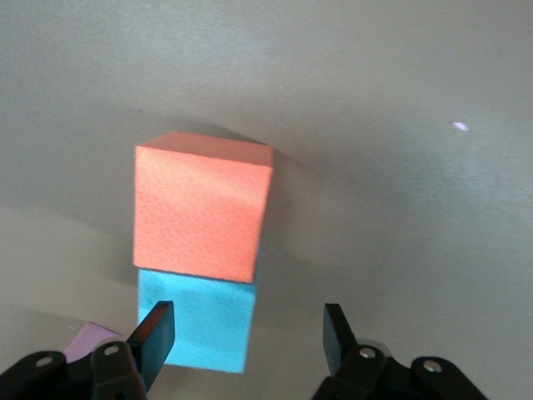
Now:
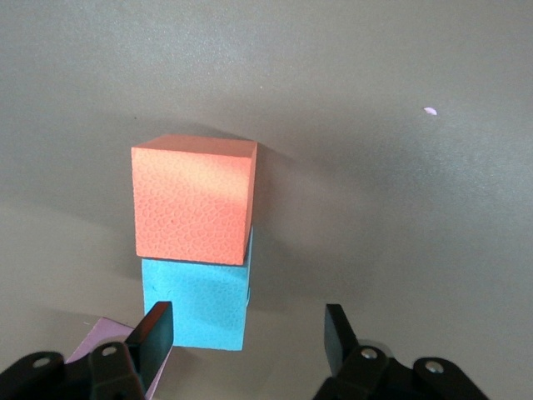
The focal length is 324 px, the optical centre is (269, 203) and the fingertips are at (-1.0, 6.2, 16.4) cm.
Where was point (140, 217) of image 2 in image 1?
[141, 223]
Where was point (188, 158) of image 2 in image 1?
[199, 162]
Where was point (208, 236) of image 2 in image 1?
[216, 249]
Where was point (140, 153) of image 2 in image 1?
[145, 153]
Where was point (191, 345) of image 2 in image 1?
[186, 364]
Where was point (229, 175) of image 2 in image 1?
[243, 184]
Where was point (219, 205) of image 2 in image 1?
[230, 216]
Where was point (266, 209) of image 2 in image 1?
[274, 218]
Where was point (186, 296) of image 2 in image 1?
[186, 312]
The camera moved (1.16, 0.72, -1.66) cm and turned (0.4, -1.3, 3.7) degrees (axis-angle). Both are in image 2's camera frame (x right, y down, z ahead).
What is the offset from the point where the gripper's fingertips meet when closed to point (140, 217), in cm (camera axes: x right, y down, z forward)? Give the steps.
Match in image 1: (141, 223)
Lens distortion: small
Without the rotation = (141, 223) rotated by (-0.4, 1.3, -3.7) degrees = (151, 233)
Disparity in y = 233 - 217 = 16 px
Pixels from centre = 233 - 203 = 30 px
Depth = (focal length · move down - pixels from centre · move ahead) / disparity = (324 · 0.72 - 30 · (-1.66)) / 16 = (233.28 - (-49.8)) / 16 = 283.08 / 16 = 17.7 cm
Right of the camera = (x - centre x) · depth / focal length = (140 - 269) · 17.7 / 324 = -7.0 cm
Down from the camera = (y - centre y) · depth / focal length = (217 - 203) · 17.7 / 324 = 0.8 cm
Offset = (right, down, depth) - fingertips = (-7.0, 0.8, 17.7) - (-1.0, 6.2, 16.4) = (-6.0, -5.4, 1.3) cm
If I closed now, would that point be between the fingertips? no
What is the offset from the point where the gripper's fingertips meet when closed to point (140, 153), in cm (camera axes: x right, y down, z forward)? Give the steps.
Match in image 1: (145, 153)
Lens distortion: small
Without the rotation = (145, 153) rotated by (-0.4, 1.3, -3.7) degrees = (151, 164)
Disparity in x = 151 - 140 = 11 px
Pixels from centre = 151 - 269 = -118 px
Depth = (focal length · move right - pixels from centre · move ahead) / disparity = (324 · 1.16 - (-118) · (-1.66)) / 11 = (375.84 - 195.88) / 11 = 179.96 / 11 = 16.4 cm
Right of the camera = (x - centre x) · depth / focal length = (140 - 269) · 16.4 / 324 = -6.5 cm
Down from the camera = (y - centre y) · depth / focal length = (153 - 203) · 16.4 / 324 = -2.5 cm
Offset = (right, down, depth) - fingertips = (-6.5, -2.5, 16.4) - (-1.0, 6.2, 16.4) = (-5.5, -8.7, 0.0) cm
If I closed now, would that point be between the fingertips? no
